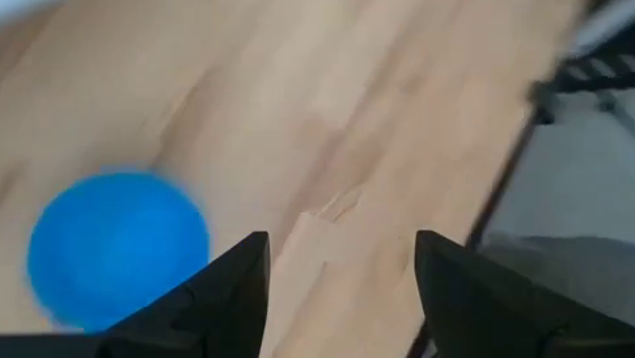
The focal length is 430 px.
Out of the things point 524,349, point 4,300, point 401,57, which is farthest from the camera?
point 401,57

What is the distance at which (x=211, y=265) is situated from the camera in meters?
0.083

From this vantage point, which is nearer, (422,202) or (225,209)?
(225,209)

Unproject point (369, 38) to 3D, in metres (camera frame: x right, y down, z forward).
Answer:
(0.050, -0.135, 0.410)

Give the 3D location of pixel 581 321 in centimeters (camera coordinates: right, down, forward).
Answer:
(3.9, 2.1, 6.3)

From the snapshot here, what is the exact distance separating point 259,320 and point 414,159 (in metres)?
0.376

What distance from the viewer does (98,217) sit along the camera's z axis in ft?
1.052

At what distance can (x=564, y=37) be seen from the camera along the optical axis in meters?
0.523

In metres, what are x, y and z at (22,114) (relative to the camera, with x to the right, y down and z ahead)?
(-0.212, -0.046, 0.297)

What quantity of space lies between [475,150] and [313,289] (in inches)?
9.43

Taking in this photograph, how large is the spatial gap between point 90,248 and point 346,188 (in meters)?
0.228

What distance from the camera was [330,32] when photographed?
1.286 feet

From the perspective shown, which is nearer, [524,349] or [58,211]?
[524,349]

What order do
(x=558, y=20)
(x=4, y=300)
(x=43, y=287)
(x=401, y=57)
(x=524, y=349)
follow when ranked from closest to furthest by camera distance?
(x=524, y=349) → (x=43, y=287) → (x=4, y=300) → (x=401, y=57) → (x=558, y=20)

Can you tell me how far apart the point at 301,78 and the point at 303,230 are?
5.53 inches

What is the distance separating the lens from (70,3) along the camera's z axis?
30.2cm

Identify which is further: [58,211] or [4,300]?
[4,300]

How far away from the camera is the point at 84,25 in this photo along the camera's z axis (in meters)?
0.308

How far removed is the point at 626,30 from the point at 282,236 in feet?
1.784

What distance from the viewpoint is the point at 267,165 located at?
1.245 feet

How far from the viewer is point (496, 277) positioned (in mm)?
79

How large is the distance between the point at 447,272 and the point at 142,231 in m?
0.300

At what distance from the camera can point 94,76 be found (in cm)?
31.4
